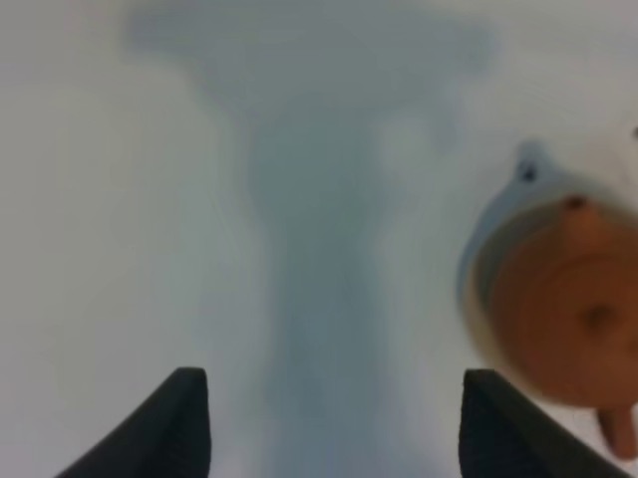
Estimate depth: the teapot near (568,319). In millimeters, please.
249mm
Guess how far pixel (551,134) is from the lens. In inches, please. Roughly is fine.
12in
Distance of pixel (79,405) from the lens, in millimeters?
378mm
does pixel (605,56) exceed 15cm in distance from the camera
yep
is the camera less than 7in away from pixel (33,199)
nope
